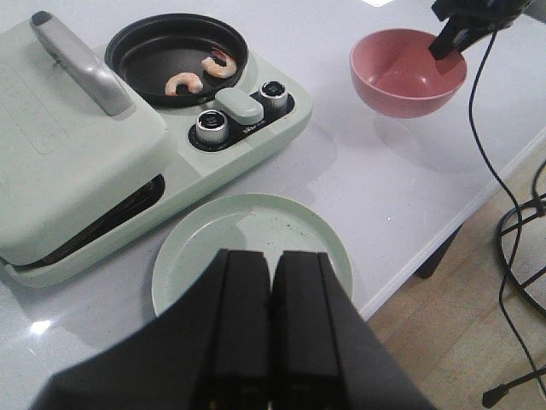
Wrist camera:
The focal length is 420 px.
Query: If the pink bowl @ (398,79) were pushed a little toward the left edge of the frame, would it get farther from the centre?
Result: No.
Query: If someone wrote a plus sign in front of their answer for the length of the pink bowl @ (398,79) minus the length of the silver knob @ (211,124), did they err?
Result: No.
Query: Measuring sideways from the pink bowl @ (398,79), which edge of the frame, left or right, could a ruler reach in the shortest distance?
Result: Right.
